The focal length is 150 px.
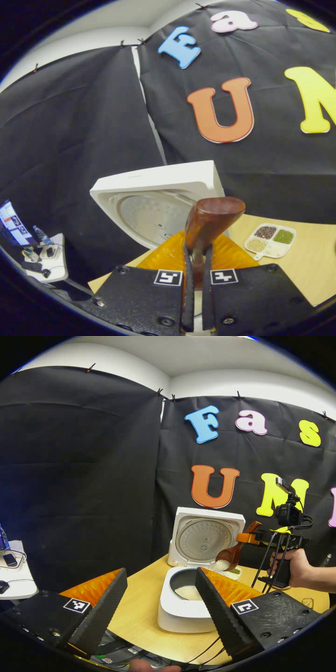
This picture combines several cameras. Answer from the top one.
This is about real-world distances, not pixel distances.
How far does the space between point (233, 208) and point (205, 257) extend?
5.4 cm

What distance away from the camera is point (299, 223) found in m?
0.36

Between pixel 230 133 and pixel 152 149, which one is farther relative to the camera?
pixel 152 149

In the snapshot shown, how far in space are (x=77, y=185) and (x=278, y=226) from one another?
111.5cm

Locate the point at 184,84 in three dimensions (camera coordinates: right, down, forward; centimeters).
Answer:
(6.4, -48.5, 65.4)

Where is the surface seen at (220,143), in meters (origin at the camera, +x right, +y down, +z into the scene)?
(0.233, -0.129, 0.631)

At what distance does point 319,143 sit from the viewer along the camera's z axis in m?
0.32

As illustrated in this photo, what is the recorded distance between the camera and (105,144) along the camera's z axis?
81.0 cm

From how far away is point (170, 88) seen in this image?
0.72 metres

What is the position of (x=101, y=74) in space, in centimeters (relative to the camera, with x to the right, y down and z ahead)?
(-46.5, -66.3, 70.5)

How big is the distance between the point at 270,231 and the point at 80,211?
3.631 ft

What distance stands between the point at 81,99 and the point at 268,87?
101.9 cm

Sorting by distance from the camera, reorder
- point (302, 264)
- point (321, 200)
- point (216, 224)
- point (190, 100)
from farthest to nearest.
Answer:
1. point (190, 100)
2. point (321, 200)
3. point (302, 264)
4. point (216, 224)

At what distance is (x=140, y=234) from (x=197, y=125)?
60.9 centimetres

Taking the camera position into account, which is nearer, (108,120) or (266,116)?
(266,116)

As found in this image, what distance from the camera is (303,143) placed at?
14.55 inches

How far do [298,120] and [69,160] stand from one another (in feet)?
3.92

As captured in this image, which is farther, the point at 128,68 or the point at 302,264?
the point at 128,68

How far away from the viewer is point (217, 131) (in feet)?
2.04

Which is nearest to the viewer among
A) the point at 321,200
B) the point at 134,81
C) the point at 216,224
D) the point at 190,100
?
the point at 216,224

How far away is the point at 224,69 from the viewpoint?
1.596 feet

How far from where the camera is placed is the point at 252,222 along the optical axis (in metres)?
0.50

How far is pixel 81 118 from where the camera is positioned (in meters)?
0.79
